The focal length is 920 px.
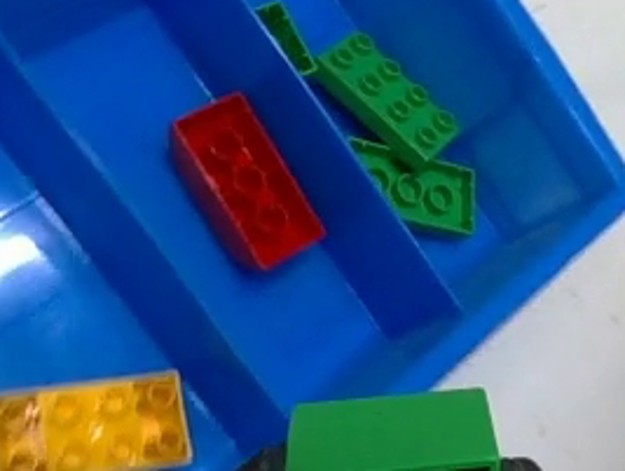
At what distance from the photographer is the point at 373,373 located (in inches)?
13.42

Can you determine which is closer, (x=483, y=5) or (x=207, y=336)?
(x=207, y=336)

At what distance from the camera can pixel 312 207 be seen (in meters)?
0.376

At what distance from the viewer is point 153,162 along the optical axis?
37.1 cm

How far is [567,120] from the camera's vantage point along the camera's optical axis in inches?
14.67

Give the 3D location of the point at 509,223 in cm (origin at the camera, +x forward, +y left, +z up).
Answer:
(42.5, -9.2, 0.5)

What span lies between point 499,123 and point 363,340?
111mm

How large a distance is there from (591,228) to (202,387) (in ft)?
0.526

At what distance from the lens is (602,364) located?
0.441m

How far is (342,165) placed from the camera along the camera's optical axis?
1.165 ft

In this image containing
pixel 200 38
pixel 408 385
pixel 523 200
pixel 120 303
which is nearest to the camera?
pixel 408 385

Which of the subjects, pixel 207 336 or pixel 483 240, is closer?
pixel 207 336

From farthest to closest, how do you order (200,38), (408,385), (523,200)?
(523,200), (200,38), (408,385)

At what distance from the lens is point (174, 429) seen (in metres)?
0.324

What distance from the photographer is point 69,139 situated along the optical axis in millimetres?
314

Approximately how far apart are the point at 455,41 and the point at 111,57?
0.453 ft

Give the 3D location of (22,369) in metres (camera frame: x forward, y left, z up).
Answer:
(0.329, 0.100, -0.047)

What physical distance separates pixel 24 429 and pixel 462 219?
20.9 cm

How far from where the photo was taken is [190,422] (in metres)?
0.345

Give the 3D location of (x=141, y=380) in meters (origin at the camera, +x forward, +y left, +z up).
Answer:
(0.325, 0.059, -0.051)

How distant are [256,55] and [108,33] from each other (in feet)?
0.201
